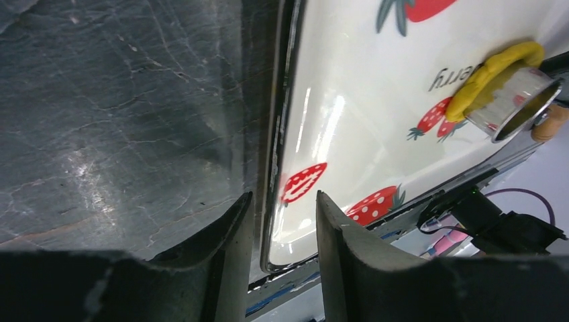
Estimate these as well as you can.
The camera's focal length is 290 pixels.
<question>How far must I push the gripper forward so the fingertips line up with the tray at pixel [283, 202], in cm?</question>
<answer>2.1</answer>
